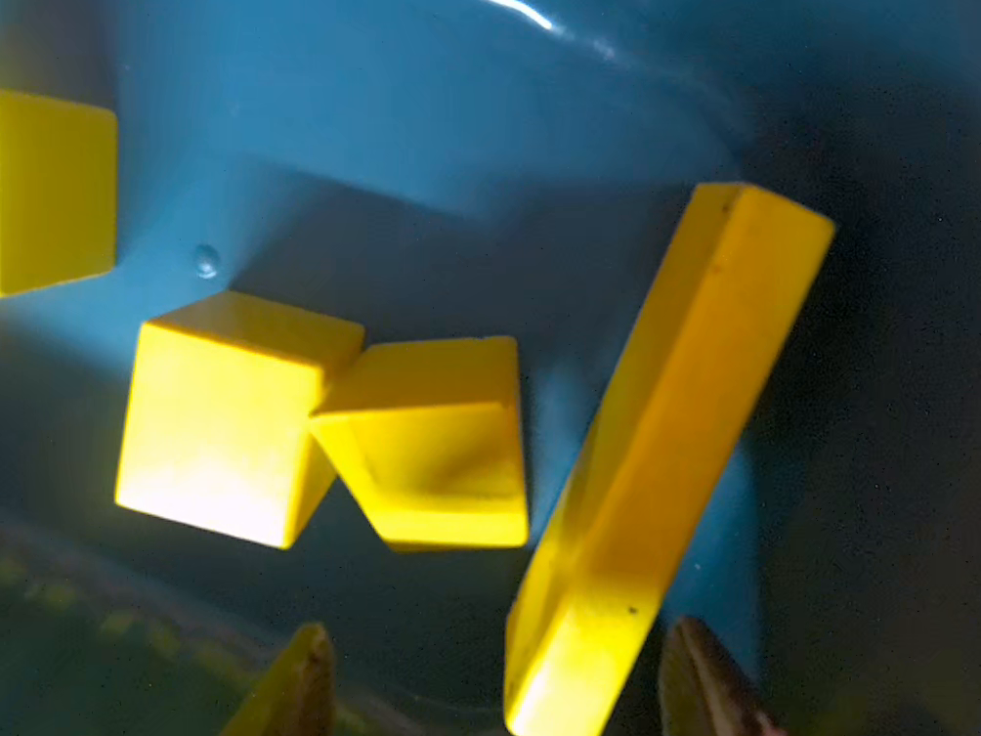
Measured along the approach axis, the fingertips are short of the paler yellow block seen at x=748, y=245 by 0.024 meters.
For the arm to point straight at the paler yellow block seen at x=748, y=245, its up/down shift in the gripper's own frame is 0.050 meters up.
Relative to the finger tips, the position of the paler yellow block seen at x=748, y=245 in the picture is higher.
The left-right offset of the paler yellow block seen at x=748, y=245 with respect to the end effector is 0.034 meters to the right.
